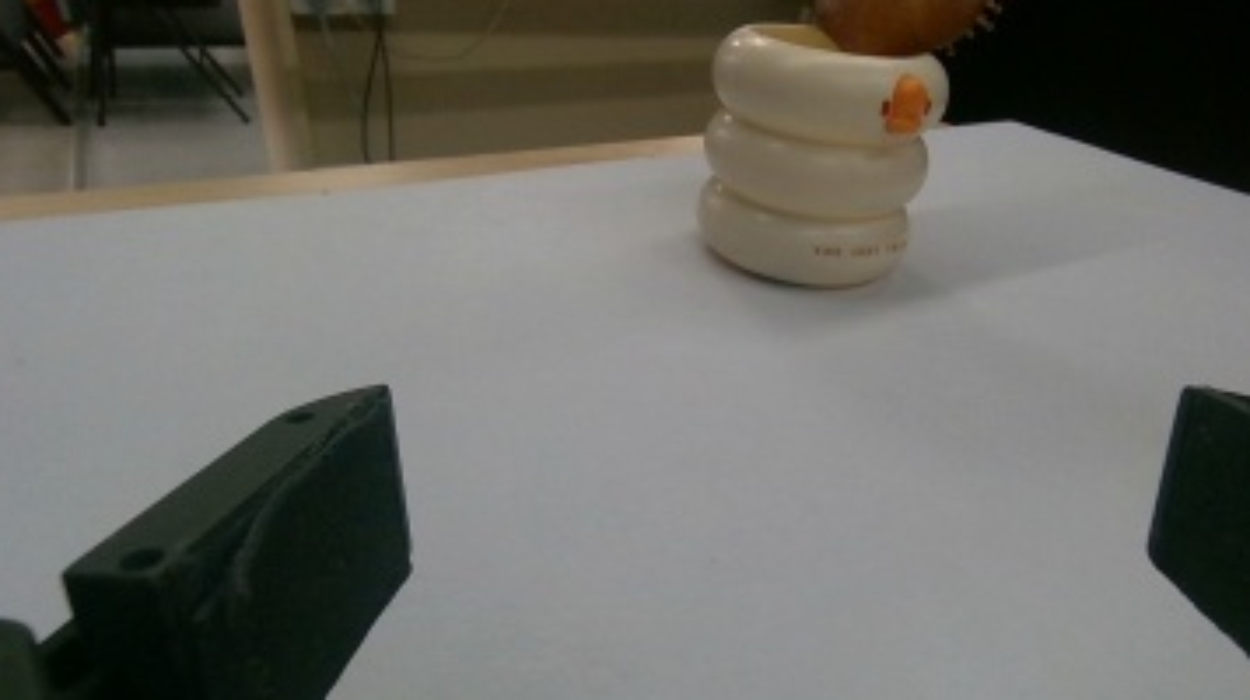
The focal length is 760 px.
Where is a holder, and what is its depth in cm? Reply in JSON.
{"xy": [821, 159], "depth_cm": 31.6}
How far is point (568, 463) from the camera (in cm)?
22.9
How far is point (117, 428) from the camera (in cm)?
22.2
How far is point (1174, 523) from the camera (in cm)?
9.5
